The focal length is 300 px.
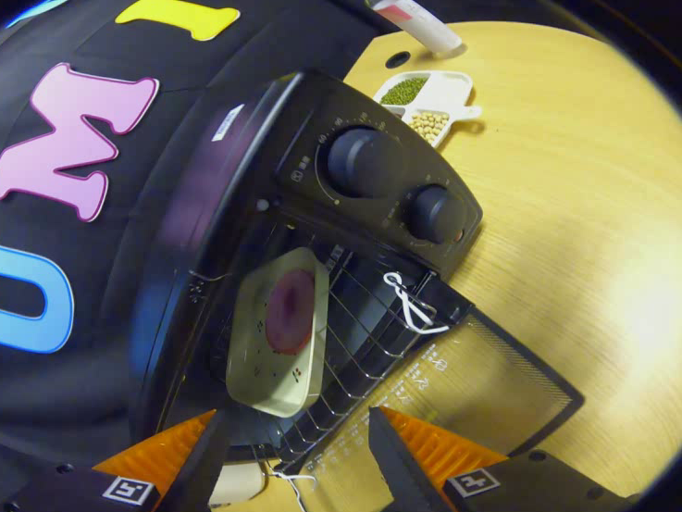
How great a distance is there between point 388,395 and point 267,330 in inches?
5.08

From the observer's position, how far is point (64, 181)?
1.333 feet

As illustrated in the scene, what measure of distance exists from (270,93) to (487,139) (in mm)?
229

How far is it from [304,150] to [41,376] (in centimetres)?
84.0

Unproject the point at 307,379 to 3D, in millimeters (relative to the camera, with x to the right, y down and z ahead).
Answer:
(-22, 99, 197)

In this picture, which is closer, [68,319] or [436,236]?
[436,236]

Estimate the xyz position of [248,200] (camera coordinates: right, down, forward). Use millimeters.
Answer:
(-36, -26, 115)

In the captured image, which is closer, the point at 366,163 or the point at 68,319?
the point at 366,163

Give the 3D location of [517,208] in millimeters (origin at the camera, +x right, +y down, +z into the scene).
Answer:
(147, -49, 218)

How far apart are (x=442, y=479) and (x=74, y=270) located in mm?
721

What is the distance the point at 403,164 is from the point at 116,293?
66.3cm

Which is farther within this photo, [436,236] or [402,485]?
[436,236]

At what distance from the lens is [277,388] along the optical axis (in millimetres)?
216

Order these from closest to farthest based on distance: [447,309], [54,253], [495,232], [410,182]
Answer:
[410,182]
[447,309]
[495,232]
[54,253]

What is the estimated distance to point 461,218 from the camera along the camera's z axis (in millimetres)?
184

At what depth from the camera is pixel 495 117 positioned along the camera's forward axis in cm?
25.1

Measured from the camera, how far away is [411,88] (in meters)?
0.344

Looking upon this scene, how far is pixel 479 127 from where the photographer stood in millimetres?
263

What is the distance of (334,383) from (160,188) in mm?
552

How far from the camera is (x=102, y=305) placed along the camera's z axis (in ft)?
1.694

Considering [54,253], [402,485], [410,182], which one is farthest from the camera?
[54,253]

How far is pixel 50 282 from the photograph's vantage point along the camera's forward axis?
0.432 meters

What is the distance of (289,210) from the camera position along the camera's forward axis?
126 mm
